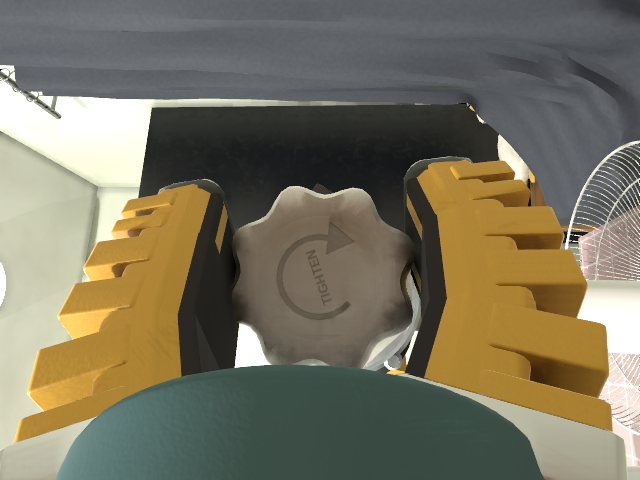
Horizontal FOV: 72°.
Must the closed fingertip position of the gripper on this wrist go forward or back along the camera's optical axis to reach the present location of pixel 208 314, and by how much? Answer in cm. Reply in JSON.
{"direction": "back", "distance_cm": 2.7}

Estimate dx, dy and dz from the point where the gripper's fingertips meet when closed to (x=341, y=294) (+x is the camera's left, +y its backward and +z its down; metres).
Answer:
(-0.006, 0.007, 0.014)

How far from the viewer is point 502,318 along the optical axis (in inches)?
2.70

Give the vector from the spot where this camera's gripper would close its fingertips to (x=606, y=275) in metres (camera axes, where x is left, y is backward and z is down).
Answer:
(-0.455, -0.583, 0.056)

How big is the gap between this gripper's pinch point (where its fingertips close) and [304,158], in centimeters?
124.4

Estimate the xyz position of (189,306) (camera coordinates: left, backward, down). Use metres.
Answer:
(0.025, -0.084, 0.013)

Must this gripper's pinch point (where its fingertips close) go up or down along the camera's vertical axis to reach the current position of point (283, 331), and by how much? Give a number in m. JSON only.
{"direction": "down", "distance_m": 0.023}

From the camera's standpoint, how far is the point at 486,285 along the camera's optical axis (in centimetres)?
7.5

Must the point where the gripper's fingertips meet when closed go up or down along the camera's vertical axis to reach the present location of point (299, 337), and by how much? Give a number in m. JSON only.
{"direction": "down", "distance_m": 0.024}

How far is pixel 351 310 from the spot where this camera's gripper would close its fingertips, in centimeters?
2.1

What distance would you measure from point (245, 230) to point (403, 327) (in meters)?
0.047

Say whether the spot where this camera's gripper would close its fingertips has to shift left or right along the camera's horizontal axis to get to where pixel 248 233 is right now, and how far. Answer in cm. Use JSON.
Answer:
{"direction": "left", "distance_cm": 1.9}

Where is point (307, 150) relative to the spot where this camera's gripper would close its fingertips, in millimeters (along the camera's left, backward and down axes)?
(38, -1224, -272)

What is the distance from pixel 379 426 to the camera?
0.042 meters

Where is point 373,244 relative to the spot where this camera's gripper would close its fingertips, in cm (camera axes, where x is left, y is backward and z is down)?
(-1.4, 0.7, 0.1)

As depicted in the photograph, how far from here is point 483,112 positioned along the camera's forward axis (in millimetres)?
1136

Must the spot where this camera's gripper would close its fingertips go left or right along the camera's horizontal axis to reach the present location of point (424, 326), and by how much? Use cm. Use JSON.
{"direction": "right", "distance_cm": 1.7}

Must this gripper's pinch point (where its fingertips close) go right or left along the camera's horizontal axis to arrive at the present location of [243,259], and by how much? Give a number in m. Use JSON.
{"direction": "left", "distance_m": 0.020}

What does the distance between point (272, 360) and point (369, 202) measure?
4.7 cm

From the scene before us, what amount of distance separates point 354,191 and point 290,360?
0.046 meters
